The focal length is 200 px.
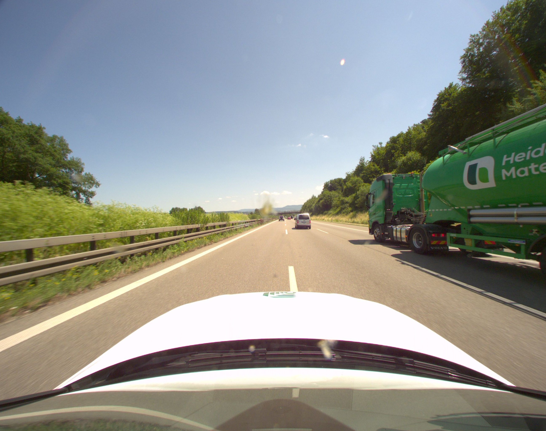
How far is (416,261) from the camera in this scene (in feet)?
21.5

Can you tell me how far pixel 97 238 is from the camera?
5343 mm

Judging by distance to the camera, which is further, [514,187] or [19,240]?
[514,187]

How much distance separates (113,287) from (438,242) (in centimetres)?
977

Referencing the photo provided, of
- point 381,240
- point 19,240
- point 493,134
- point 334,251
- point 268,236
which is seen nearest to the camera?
point 19,240

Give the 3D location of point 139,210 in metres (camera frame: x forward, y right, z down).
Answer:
(7.88, -5.30, -0.14)

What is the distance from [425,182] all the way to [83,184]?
7252 centimetres

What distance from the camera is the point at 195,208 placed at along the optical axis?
1152cm

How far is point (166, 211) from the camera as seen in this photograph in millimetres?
10002

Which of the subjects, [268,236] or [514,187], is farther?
[268,236]

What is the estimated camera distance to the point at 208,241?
37.5ft

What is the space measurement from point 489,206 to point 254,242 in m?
9.66

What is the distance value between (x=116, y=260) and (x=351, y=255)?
746 cm

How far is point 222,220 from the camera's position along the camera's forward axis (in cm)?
1689

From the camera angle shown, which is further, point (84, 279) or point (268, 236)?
point (268, 236)

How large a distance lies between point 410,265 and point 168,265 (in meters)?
7.36

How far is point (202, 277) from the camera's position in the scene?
512 cm

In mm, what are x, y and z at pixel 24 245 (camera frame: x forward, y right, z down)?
(3860, -4765, 589)

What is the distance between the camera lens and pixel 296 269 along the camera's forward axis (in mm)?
5793

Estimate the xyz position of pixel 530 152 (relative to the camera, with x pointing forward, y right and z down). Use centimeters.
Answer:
(437, 542, -130)

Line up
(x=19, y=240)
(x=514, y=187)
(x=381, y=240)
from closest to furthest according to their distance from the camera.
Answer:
(x=19, y=240) → (x=514, y=187) → (x=381, y=240)

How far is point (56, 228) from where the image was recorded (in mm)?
5710

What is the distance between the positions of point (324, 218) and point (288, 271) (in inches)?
2653
